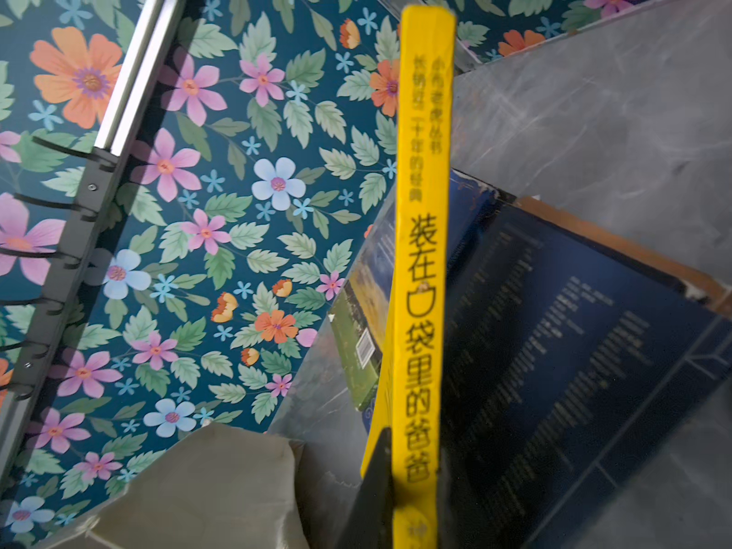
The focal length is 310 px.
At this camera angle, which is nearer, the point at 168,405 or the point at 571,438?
the point at 571,438

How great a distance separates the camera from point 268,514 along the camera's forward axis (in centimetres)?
30.2

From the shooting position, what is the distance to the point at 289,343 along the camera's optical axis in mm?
671

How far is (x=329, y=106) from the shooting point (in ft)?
1.707

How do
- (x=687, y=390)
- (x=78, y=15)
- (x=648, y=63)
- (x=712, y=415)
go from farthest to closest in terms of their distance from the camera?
1. (x=78, y=15)
2. (x=648, y=63)
3. (x=712, y=415)
4. (x=687, y=390)

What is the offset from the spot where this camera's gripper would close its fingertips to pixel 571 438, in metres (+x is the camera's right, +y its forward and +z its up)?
(0.069, 0.019, -0.012)

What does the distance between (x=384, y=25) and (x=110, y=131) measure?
0.420 metres

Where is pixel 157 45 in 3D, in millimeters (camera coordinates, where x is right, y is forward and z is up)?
(-268, 437, 280)

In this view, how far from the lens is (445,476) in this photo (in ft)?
0.229

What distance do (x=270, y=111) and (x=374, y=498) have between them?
1.795 feet

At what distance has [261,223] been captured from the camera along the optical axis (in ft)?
1.872

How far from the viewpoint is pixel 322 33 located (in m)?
0.482

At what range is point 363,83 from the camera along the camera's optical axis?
51.7cm

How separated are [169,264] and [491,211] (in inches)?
21.91

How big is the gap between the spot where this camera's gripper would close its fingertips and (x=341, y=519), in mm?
299

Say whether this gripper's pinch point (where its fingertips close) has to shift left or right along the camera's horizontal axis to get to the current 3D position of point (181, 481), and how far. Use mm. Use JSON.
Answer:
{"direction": "left", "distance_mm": 176}

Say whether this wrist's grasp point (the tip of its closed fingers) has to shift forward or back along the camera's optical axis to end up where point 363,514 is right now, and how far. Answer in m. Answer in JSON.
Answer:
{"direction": "back", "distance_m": 0.029}

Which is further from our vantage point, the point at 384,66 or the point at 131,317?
the point at 131,317

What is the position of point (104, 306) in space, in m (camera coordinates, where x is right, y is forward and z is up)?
(-0.428, 0.579, -0.048)

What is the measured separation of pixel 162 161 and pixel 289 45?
9.95 inches

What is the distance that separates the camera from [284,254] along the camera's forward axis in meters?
0.598

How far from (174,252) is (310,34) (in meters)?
0.396

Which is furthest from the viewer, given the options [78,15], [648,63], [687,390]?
[78,15]

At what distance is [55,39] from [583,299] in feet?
2.113

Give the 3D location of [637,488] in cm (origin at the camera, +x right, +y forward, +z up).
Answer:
(12.2, 12.5, -9.0)

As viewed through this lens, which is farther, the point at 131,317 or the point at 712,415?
the point at 131,317

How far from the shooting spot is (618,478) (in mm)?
98
